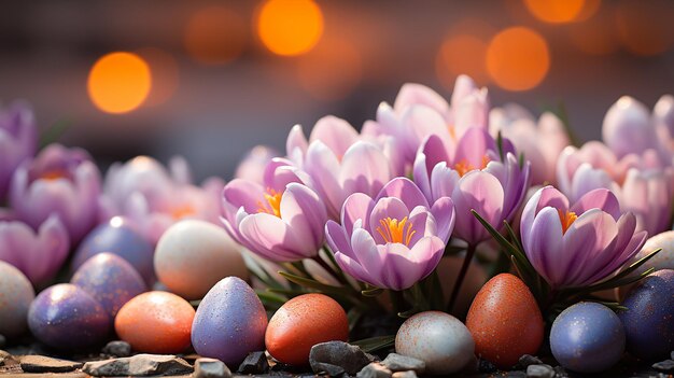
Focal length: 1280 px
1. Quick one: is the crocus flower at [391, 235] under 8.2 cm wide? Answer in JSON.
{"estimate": true}
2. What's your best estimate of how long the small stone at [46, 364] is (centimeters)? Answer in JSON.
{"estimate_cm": 3.0}
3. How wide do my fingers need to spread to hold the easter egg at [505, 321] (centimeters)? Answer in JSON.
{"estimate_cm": 3.5}
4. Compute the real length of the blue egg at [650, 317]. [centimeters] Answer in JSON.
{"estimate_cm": 4.1}
